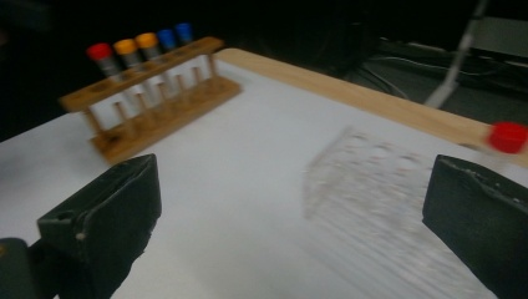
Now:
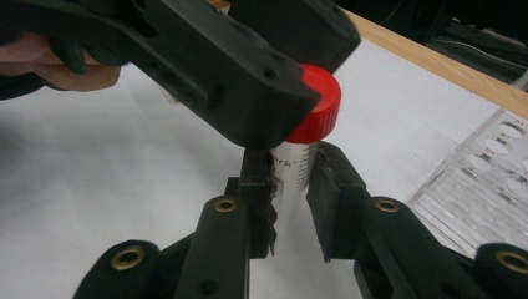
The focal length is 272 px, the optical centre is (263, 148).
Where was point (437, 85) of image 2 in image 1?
[334, 109]
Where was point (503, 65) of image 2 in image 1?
[431, 70]
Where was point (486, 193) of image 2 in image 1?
[336, 194]
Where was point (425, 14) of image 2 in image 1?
[354, 40]
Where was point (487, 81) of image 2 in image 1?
[379, 97]
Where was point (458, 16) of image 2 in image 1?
[385, 35]
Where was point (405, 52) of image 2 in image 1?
[313, 85]
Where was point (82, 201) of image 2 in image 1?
hidden
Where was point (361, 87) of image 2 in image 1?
[271, 124]
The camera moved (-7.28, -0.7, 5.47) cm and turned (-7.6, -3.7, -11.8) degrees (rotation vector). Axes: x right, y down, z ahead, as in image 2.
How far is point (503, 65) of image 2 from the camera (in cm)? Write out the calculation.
In image 1: (431, 70)
Lens distortion: small
With the camera's turn undone = (431, 70) rotated by (7.6, 3.7, 11.8) degrees = (482, 67)
Disparity in x = 482 - 503 = -21 px
Pixels from centre = 482 - 263 = 219 px
Depth = (focal length · move right - pixels from centre · move ahead) / disparity = (272 · (-7.28) - 219 · 5.47) / (-21) = (-1980.16 - 1197.93) / (-21) = -3178.09 / (-21) = 151.3 cm
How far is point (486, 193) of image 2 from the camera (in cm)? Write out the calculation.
In image 1: (336, 194)
Lens distortion: small
With the camera's turn undone = (336, 194) rotated by (7.6, 3.7, 11.8) degrees = (346, 174)
Disparity in x = 346 - 486 = -140 px
Pixels from centre = 346 - 263 = 83 px
Depth = (focal length · move right - pixels from centre · move ahead) / disparity = (272 · (-7.28) - 83 · 5.47) / (-140) = (-1980.16 - 454.01) / (-140) = -2434.17 / (-140) = 17.4 cm
